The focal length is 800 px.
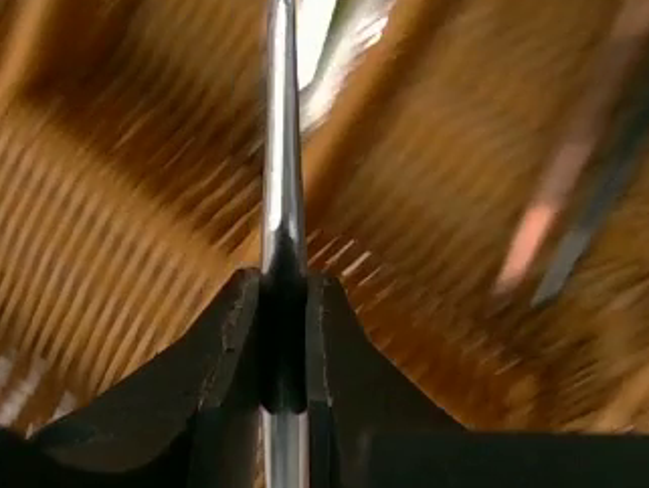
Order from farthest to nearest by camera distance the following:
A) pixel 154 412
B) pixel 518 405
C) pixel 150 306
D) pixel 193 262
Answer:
pixel 150 306 → pixel 518 405 → pixel 193 262 → pixel 154 412

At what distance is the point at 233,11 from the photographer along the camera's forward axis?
0.241 m

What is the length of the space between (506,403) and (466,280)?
0.038 metres

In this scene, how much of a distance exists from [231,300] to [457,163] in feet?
0.403

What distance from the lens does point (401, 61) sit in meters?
0.224

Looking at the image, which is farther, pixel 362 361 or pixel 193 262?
pixel 193 262

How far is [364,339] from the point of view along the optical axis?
0.362ft

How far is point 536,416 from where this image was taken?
22.1cm

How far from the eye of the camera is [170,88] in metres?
0.254

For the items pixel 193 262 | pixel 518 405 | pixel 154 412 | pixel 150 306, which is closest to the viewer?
pixel 154 412

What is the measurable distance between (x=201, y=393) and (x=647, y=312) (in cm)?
14.6

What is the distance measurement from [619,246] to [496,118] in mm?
50

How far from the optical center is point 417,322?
246 mm

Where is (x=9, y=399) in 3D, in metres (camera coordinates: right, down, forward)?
(-0.113, 0.056, 0.286)

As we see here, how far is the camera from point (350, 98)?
0.213 metres

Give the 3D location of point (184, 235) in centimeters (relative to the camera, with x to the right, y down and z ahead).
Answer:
(-3.6, -0.2, 20.7)

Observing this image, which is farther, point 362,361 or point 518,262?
point 518,262

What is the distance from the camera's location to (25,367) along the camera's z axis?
299 mm

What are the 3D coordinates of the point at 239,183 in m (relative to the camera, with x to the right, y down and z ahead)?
(-0.026, -0.019, 0.244)

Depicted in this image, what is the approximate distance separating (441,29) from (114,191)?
0.333 ft

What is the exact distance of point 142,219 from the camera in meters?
0.208

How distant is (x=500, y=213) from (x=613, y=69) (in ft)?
0.168

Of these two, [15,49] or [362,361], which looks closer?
[362,361]
